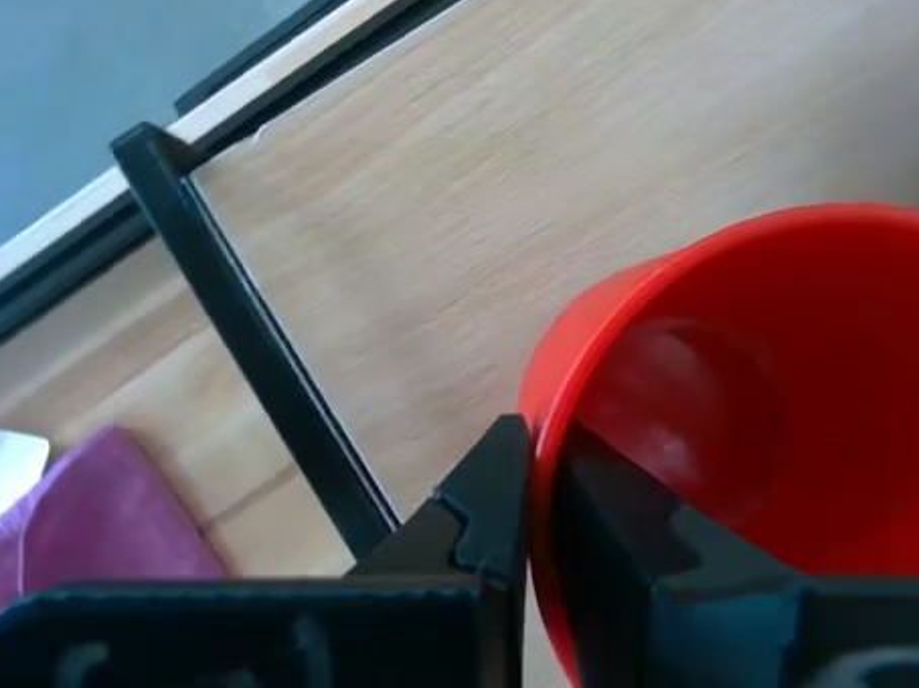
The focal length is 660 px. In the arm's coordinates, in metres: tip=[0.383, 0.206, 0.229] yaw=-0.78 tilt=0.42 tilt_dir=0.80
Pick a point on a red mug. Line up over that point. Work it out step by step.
Red mug: pixel (845, 367)
Going straight down, the gripper lands at: (515, 420)
Error right in the image ≈ 0.063 m
Error up in the image ≈ 0.013 m
Image right, in the arm's axes = (cos(yaw), sin(yaw)) = (cos(-0.78), sin(-0.78)) = (0.711, -0.703)
Image up, in the arm's axes = (-sin(yaw), cos(yaw)) = (0.703, 0.711)
Move = error right × image right + error up × image up = 0.063 × (0.711, -0.703) + 0.013 × (0.703, 0.711) = (0.054, -0.035) m
Goal = tip + move = (0.383, 0.206) + (0.054, -0.035) = (0.437, 0.171) m
Distance to move = √(0.054² + (-0.035)²) = 0.064 m
Lined up before moving (within 0.02 m)? 0.064 ≥ 0.02, so no
